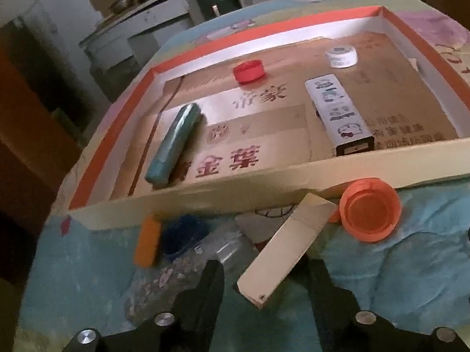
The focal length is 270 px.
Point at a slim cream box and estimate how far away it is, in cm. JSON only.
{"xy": [288, 250], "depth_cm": 11.7}
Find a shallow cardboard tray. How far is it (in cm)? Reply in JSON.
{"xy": [316, 182], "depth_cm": 13.2}
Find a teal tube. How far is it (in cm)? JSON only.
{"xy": [174, 143], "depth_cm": 20.2}
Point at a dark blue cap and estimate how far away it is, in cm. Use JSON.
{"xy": [183, 235], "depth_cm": 14.7}
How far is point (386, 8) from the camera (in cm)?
21.5
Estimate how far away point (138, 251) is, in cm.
15.1
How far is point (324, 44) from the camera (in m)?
0.25
